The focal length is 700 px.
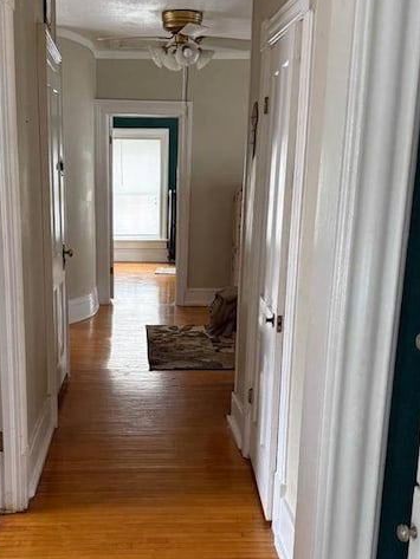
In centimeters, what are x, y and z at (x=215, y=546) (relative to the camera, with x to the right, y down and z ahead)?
(2, 100, 254)

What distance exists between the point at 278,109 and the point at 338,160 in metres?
1.61

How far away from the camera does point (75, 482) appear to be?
2986 millimetres

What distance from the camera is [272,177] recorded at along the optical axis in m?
2.78

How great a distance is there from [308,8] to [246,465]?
2052mm

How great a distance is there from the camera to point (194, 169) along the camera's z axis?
707 centimetres

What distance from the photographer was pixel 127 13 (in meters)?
4.48

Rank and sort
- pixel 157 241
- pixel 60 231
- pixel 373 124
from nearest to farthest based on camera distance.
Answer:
pixel 373 124 → pixel 60 231 → pixel 157 241

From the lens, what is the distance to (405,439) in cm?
126

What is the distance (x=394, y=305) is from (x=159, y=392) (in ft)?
10.5

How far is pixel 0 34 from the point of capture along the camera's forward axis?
6.81 ft

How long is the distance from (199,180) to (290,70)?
4687mm

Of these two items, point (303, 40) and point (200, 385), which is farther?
point (200, 385)

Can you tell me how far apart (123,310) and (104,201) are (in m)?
1.09

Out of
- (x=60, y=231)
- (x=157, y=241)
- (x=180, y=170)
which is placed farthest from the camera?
(x=157, y=241)

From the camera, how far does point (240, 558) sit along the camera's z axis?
2.47 meters

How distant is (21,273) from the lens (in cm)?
243

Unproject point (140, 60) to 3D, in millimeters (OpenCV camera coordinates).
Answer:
(-692, -2119, 6995)

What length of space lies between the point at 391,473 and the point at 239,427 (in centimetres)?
227

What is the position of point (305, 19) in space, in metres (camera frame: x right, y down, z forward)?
(0.27, -0.74, 2.12)

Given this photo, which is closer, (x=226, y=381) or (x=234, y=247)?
(x=226, y=381)

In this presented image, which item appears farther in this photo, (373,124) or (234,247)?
(234,247)

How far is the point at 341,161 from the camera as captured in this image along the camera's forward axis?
1157mm
